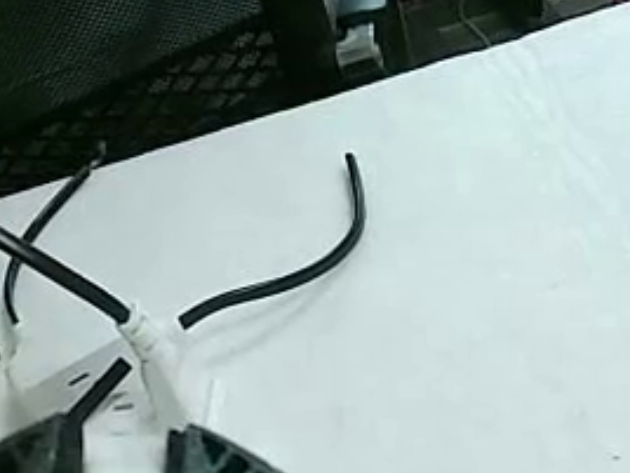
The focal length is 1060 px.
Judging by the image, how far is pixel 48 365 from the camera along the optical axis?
30.9 cm

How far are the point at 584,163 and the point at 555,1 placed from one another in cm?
123.9

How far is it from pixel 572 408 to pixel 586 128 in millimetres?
133

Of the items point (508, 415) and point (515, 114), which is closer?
point (508, 415)

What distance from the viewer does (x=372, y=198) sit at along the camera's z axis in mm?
387

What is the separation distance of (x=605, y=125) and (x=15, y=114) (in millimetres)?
457

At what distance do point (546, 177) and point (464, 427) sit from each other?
0.114 m

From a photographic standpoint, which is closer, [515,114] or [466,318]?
[466,318]

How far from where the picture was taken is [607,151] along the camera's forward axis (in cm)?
37.4

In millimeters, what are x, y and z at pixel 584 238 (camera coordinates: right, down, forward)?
(82, 1, 341)

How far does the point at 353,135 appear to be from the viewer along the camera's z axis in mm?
426

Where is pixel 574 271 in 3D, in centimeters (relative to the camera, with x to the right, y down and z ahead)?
(7.6, 1.1, 33.0)

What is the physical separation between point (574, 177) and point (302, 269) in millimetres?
95

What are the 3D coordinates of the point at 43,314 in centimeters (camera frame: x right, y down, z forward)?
(-10.0, 2.8, 38.2)

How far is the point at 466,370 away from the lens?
1.006ft

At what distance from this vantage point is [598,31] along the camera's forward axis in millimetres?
437

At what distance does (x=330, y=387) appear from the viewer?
0.314m

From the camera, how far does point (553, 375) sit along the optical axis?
0.978ft

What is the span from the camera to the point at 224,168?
1.418 ft

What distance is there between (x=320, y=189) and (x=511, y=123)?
72 millimetres
